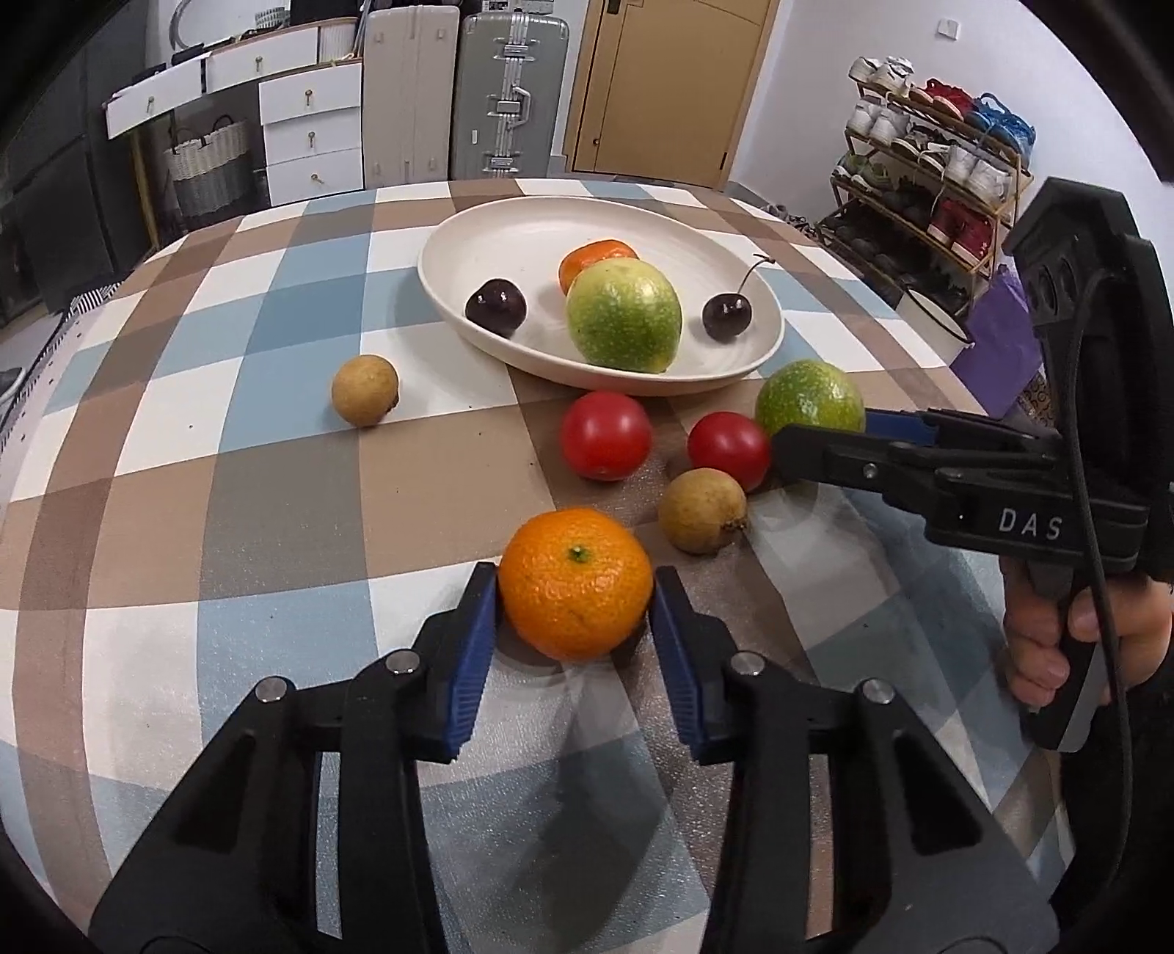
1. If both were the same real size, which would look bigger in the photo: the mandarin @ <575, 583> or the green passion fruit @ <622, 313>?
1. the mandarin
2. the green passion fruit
1.
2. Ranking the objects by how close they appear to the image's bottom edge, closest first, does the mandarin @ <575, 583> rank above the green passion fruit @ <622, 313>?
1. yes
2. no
1.
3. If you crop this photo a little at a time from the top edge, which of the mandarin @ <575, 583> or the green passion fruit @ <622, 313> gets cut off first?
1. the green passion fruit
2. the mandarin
1.
